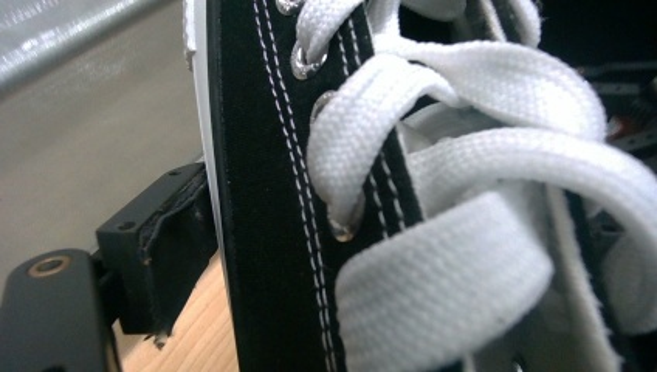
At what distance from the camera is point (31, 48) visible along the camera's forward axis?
31.6 cm

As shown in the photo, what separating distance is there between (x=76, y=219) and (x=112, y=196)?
0.031 meters

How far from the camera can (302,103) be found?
0.068 metres

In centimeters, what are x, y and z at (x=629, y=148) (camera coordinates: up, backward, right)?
(2.2, -19.4, 17.5)

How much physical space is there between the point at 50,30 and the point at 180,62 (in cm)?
12.4

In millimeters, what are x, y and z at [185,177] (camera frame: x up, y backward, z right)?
(2, -92, -39)

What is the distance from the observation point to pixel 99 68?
0.323m

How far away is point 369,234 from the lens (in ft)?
0.188

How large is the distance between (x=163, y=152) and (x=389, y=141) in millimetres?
300

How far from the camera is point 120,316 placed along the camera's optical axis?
0.072 meters

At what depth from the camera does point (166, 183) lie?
9.0 cm

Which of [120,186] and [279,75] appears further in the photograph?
[120,186]

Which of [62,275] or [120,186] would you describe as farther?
[120,186]

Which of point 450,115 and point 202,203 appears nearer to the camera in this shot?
point 450,115

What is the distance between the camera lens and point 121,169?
29.4 centimetres

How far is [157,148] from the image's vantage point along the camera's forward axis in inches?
12.08

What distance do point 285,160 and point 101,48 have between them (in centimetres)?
36.2
